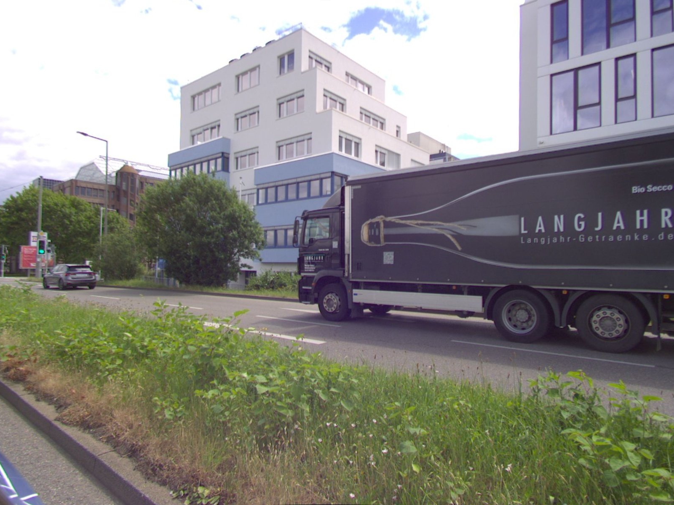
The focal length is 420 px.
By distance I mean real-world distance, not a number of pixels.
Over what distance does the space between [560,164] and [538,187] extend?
49 cm

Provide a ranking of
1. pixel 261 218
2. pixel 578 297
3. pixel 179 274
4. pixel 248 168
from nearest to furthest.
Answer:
pixel 578 297, pixel 179 274, pixel 261 218, pixel 248 168

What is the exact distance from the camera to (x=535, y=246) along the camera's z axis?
7437mm

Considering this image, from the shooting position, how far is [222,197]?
20.8 meters

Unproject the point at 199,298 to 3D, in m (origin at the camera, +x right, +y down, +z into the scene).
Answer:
(-5.96, 1.91, 18.04)

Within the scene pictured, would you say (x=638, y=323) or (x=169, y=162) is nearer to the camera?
(x=638, y=323)

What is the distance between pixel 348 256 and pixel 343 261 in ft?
0.78

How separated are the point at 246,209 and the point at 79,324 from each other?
15.3m

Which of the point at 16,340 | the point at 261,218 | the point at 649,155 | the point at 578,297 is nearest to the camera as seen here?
the point at 16,340

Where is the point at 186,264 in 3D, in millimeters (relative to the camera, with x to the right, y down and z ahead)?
(-7361, 549, 20388)

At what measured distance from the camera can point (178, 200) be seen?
2135cm

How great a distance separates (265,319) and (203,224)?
1038 centimetres

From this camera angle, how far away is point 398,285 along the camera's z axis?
9444 millimetres

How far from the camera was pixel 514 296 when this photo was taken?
7.96 m

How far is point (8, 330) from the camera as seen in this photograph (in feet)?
21.5

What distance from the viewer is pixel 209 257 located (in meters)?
20.6

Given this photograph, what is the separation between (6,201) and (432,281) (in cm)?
8370

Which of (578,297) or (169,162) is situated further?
(169,162)

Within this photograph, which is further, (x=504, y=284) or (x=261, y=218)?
(x=261, y=218)

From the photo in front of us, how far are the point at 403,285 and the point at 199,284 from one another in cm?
1511

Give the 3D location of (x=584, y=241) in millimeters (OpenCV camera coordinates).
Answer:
(4076, -175, 7015)

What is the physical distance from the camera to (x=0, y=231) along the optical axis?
210 feet

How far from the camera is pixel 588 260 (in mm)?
6917
